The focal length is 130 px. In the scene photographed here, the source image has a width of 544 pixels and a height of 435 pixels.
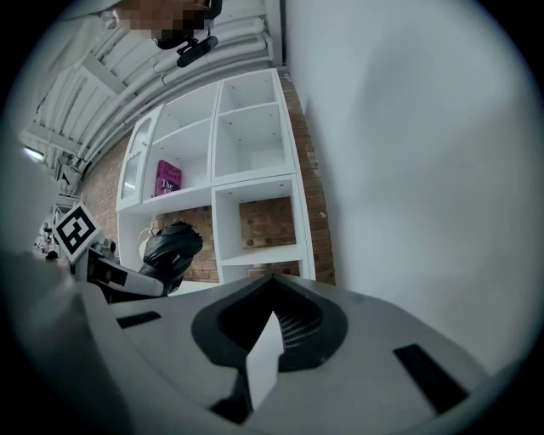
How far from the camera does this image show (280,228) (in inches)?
27.45

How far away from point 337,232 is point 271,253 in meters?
0.33

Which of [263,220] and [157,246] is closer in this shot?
[157,246]

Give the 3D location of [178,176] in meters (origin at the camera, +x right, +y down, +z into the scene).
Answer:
(-0.604, -0.216, 0.669)

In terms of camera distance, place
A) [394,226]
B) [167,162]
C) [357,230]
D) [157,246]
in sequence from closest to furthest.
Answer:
[157,246]
[394,226]
[357,230]
[167,162]

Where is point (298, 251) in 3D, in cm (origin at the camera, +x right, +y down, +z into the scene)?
(7.8, 13.7, 41.3)

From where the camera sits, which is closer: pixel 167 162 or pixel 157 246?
pixel 157 246

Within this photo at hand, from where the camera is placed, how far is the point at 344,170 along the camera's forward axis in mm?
431

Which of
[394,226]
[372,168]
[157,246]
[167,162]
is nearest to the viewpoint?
[157,246]

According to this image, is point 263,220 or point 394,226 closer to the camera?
point 394,226

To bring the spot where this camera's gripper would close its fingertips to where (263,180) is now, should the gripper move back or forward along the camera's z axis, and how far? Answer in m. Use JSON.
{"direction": "forward", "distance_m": 0.291}

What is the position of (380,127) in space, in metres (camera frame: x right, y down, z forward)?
(0.243, -0.195, 0.214)

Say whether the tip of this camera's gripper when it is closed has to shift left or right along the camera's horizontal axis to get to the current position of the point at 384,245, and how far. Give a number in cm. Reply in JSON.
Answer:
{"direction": "right", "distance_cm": 28.0}

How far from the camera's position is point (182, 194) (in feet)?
1.42

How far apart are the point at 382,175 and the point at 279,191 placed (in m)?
0.36

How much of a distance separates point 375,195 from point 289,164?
268mm

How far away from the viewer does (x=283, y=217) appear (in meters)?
0.70

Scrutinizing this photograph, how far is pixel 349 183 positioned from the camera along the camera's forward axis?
16.14 inches

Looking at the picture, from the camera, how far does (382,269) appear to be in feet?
0.85

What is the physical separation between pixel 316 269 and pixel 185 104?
4.214ft

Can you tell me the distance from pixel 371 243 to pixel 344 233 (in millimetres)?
179

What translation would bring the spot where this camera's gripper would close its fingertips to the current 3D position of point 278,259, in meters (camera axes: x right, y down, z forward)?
(0.016, 0.090, 0.257)

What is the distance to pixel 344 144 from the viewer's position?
396 mm

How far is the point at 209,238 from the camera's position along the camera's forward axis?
720mm

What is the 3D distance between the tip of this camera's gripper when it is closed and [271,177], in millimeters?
332

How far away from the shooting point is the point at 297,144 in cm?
76.4

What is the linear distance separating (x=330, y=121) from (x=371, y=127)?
0.28m
